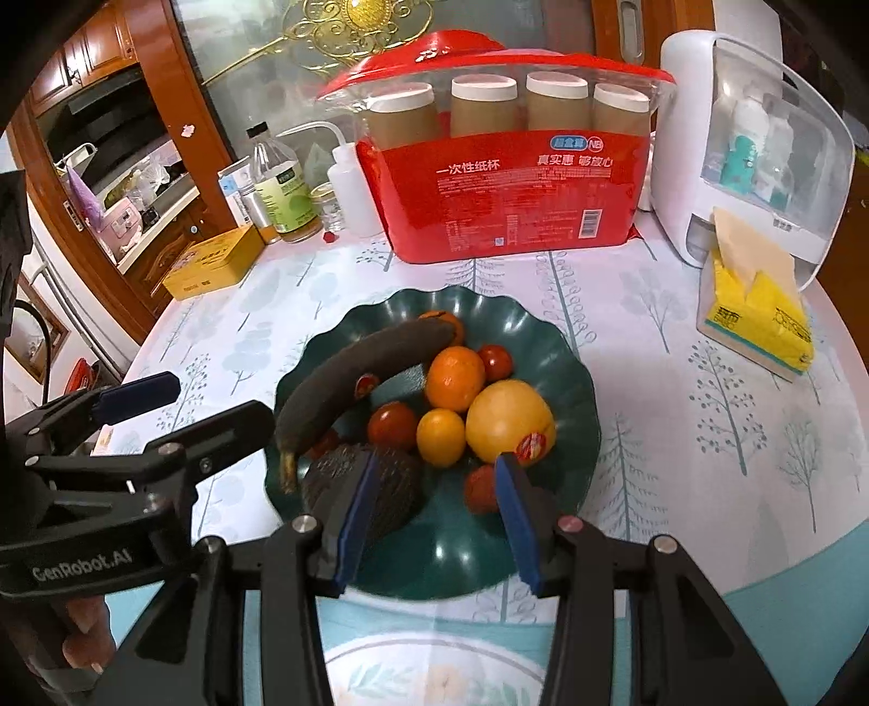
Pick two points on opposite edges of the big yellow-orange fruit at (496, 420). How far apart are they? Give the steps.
Real size ≈ 5.2 cm
Edges: (466, 418), (554, 425)
Size in the image = √((554 − 466)² + (425 − 418)²) = 88 px
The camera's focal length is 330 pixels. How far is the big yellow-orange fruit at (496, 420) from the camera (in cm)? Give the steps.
Depth = focal length × real size ÷ size in the image = 330 × 5.2 ÷ 88 = 19.5 cm
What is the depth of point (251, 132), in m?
0.307
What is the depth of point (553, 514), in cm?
8.3
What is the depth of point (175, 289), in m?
0.429
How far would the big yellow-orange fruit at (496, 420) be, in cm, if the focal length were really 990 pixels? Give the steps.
Depth = focal length × real size ÷ size in the image = 990 × 5.2 ÷ 88 = 58.5 cm
